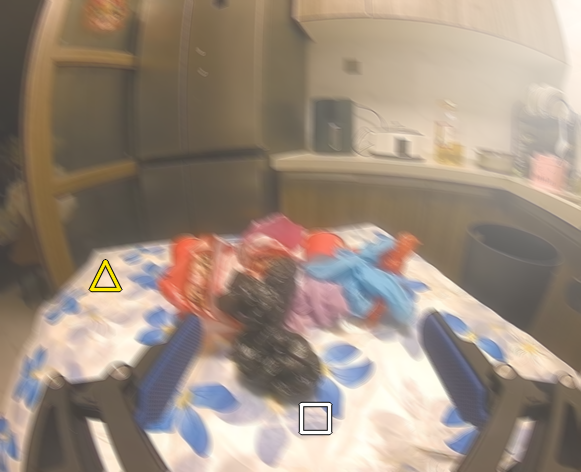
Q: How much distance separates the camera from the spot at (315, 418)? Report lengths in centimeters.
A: 19.8 cm
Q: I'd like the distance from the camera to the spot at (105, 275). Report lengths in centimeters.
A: 42.8 cm
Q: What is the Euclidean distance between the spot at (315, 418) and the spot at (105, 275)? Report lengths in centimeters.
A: 45.9 cm
